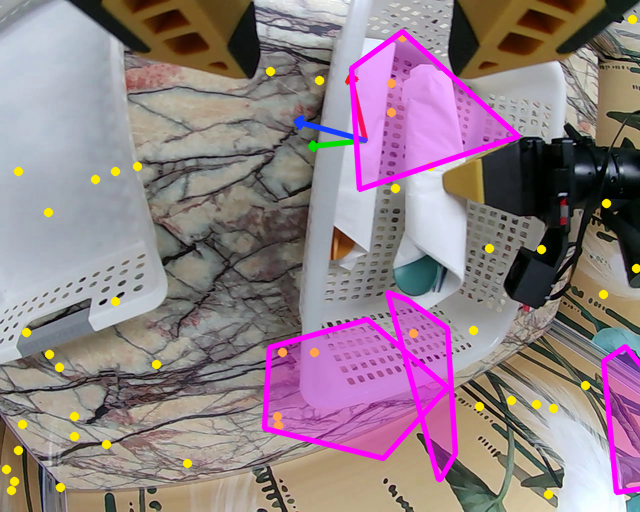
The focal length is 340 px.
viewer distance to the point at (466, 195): 0.248 m
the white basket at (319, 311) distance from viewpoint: 0.216 m
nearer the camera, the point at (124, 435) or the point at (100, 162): The point at (100, 162)
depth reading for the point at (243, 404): 0.345 m
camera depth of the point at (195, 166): 0.236 m
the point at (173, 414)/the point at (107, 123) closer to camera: The point at (107, 123)
